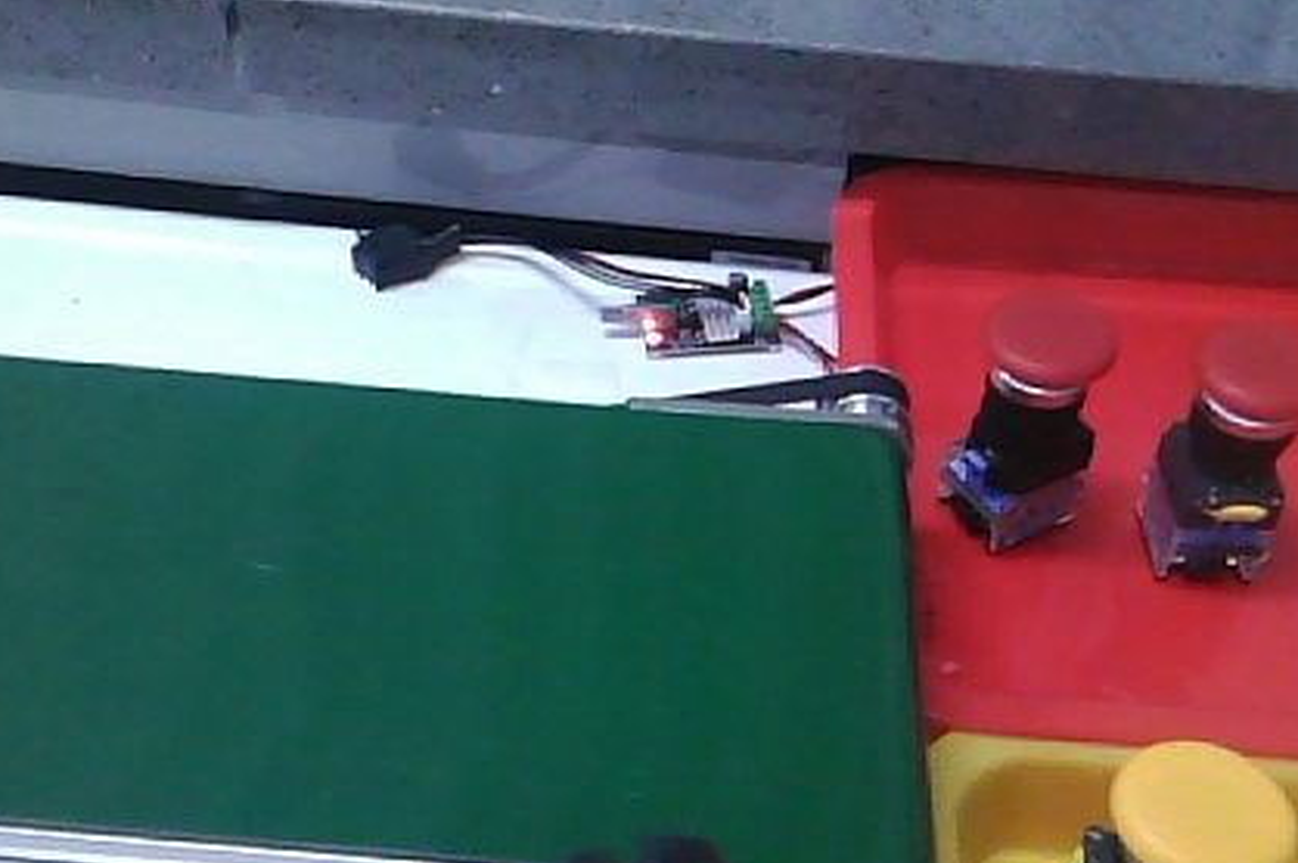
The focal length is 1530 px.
If the left and right halves of the photo were swapped, would the red button seen at (1054, 339) end up in the right half?

No.

Ignoring the half of the frame that the red button seen at (1054, 339) is missing from, which half remains to look at, left or right?

Right.

